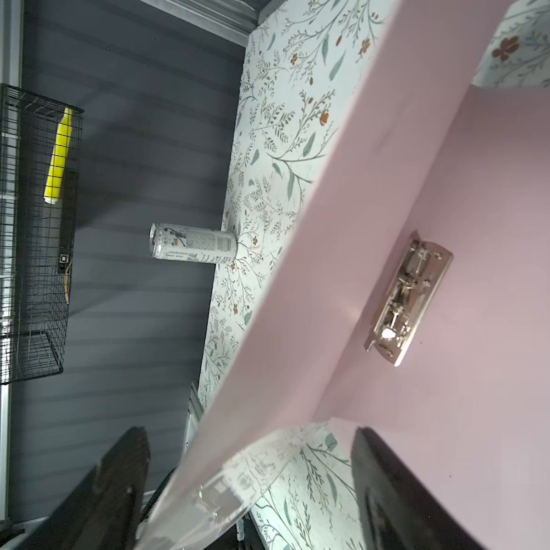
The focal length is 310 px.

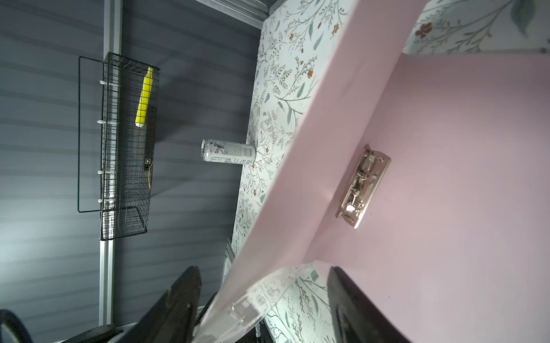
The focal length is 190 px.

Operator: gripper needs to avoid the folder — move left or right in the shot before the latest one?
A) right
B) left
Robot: B
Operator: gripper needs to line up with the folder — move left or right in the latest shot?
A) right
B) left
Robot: A
